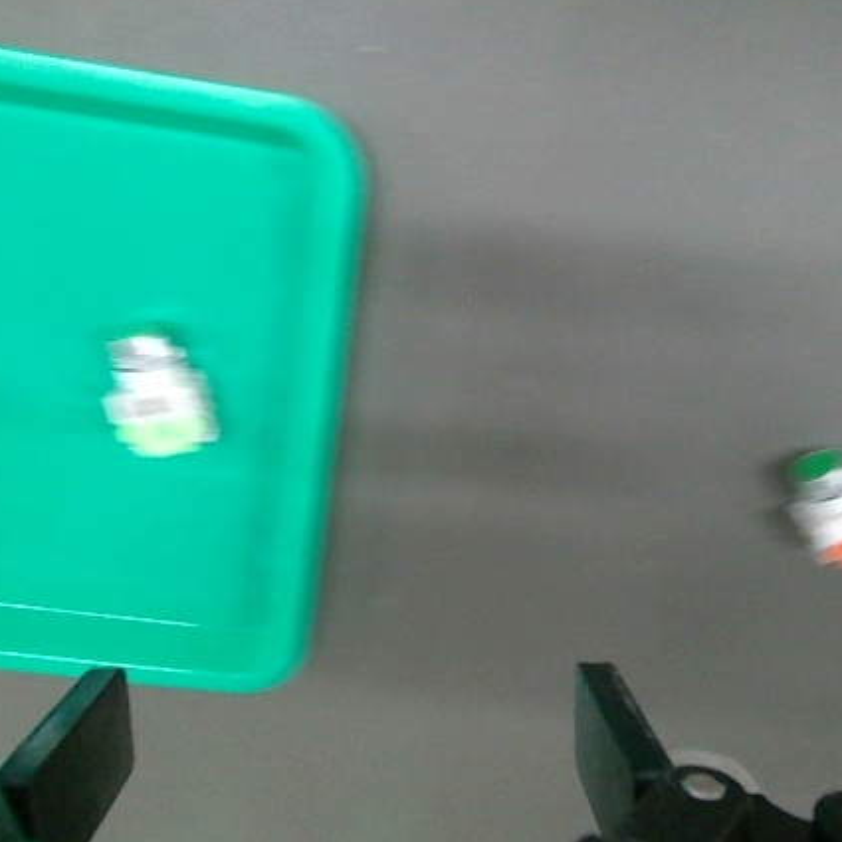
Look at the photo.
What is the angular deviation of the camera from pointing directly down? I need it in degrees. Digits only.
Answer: 25
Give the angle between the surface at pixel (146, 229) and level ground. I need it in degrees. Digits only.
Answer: 0
